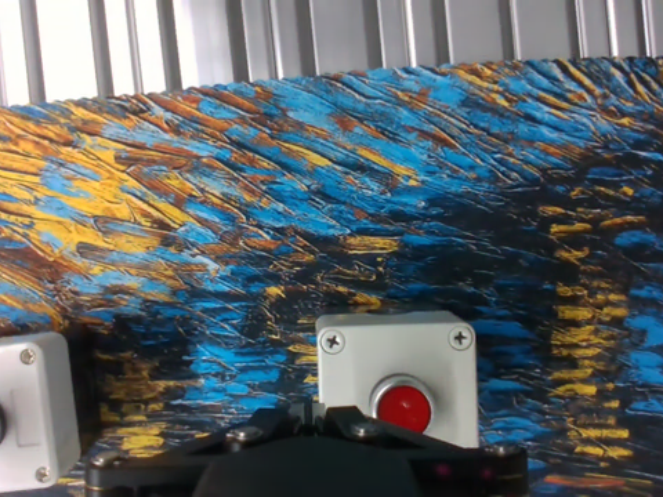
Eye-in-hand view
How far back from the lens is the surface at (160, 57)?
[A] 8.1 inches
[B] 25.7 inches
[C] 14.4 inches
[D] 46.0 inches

[C]

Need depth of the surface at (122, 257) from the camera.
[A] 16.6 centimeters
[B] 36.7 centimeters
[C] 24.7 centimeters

[B]

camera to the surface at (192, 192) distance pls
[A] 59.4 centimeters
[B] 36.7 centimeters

[B]

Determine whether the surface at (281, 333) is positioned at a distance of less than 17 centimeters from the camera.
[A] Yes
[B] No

[B]

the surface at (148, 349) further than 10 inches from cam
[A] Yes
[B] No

[A]

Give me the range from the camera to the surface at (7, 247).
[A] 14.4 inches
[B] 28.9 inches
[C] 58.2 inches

[A]

